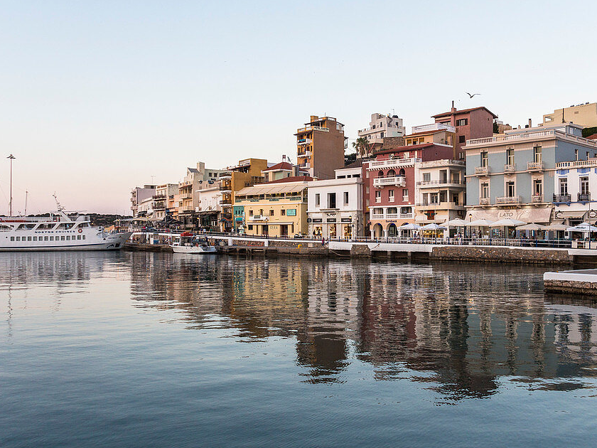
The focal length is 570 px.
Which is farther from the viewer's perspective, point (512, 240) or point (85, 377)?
point (512, 240)

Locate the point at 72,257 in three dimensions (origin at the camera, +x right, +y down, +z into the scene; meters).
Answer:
(-30.63, 4.48, 79.10)

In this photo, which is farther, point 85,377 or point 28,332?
point 28,332

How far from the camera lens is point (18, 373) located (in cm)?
1441

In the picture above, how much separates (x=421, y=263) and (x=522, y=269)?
35.9 ft

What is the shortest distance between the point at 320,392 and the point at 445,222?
53.4 metres

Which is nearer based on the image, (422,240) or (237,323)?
(237,323)

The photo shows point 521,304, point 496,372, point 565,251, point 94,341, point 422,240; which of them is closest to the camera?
point 496,372

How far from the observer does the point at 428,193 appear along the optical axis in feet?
226

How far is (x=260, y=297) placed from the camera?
98.1 ft

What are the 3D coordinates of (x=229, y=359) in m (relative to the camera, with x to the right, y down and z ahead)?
(-1.86, 3.64, 15.54)

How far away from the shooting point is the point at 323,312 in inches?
954

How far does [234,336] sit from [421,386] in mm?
7941

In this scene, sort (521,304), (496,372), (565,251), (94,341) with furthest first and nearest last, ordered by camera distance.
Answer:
(565,251)
(521,304)
(94,341)
(496,372)

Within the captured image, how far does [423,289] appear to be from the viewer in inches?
1299

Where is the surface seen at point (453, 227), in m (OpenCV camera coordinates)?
(17.87, 0.37, 65.51)

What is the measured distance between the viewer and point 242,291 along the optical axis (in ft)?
107

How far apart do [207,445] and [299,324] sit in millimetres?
11763

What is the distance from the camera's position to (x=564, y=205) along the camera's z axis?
55.4 metres

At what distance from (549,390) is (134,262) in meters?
58.7

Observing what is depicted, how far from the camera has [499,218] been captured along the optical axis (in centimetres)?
6068

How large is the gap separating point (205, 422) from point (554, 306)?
1950cm

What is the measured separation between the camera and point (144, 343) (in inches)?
705
